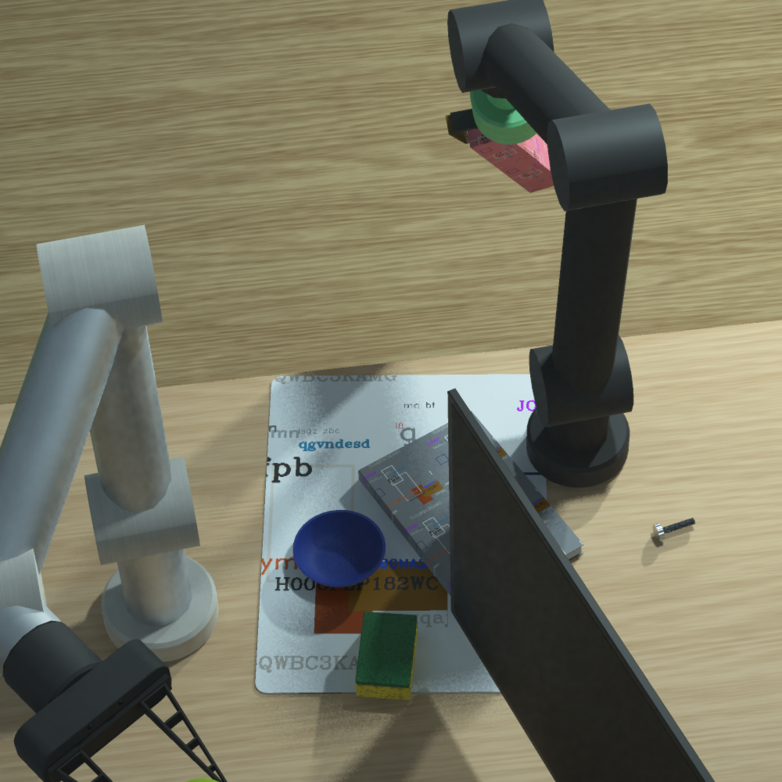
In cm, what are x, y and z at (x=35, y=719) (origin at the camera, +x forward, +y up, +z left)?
(211.8, -28.4, 30.7)

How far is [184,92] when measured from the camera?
4219 mm

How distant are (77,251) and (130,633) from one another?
19.82 inches

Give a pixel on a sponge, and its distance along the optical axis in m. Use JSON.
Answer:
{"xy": [386, 655], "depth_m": 2.557}

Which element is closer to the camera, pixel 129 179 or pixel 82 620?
pixel 82 620

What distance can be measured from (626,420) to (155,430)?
604 mm

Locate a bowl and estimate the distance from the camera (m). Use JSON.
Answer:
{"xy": [338, 548], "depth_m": 2.675}

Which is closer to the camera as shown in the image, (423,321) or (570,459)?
(570,459)

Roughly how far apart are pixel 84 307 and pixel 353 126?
77.13 inches

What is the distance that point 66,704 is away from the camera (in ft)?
6.975

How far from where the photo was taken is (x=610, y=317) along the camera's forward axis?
249.9 centimetres

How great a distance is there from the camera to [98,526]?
7.976 ft

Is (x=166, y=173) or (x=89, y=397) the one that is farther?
(x=166, y=173)

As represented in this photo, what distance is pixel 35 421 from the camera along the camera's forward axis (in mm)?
2225

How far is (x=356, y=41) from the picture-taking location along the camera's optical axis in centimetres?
428.4

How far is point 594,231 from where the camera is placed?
236.2 centimetres

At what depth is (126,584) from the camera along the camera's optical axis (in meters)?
2.544

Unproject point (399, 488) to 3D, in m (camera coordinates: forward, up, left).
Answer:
(2.706, -0.107, -0.009)

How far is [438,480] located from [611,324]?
31.1cm
